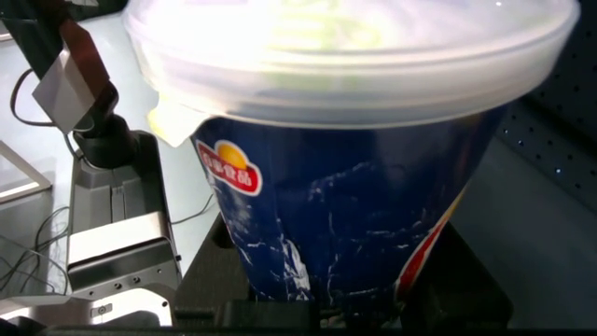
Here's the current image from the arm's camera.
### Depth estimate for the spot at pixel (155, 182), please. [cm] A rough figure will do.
The spot at pixel (155, 182) lies at roughly 54 cm from the camera.

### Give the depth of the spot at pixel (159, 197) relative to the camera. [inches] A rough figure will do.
The estimated depth of the spot at pixel (159, 197) from the camera is 20 in.

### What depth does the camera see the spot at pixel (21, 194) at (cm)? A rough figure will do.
The spot at pixel (21, 194) lies at roughly 150 cm from the camera.

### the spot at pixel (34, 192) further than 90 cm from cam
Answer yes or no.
Yes

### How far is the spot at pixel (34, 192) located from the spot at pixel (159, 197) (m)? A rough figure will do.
The vector from the spot at pixel (34, 192) to the spot at pixel (159, 197) has a length of 1.46 m.

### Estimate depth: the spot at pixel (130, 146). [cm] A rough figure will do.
From the viewpoint of this photo, the spot at pixel (130, 146) is 55 cm away.

